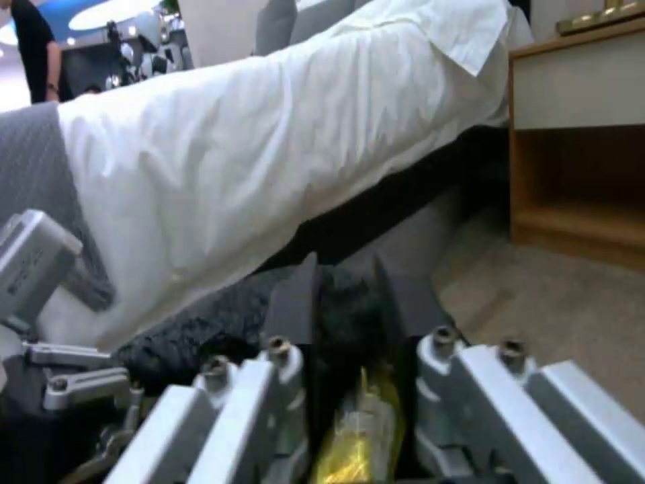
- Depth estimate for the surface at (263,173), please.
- 55.1 cm, roughly.
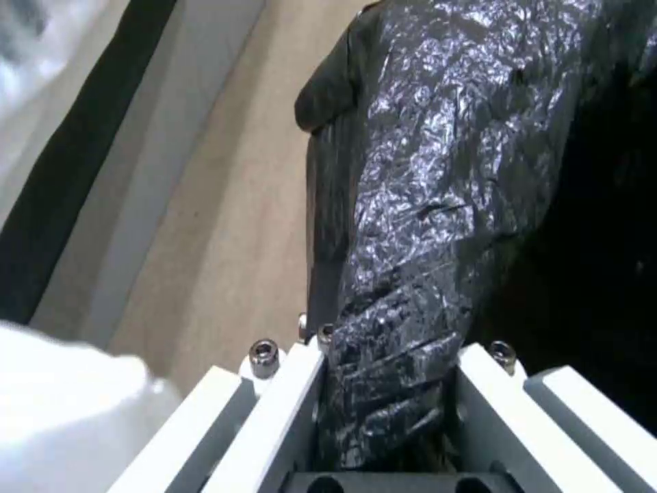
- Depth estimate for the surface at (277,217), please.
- 55.3 cm, roughly.
